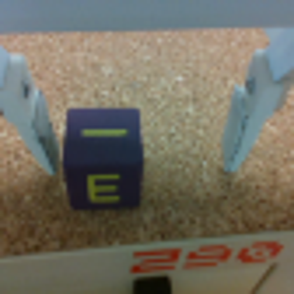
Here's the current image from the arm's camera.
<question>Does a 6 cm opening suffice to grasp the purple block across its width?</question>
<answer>yep</answer>
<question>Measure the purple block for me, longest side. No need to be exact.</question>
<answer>roughly 5 cm</answer>
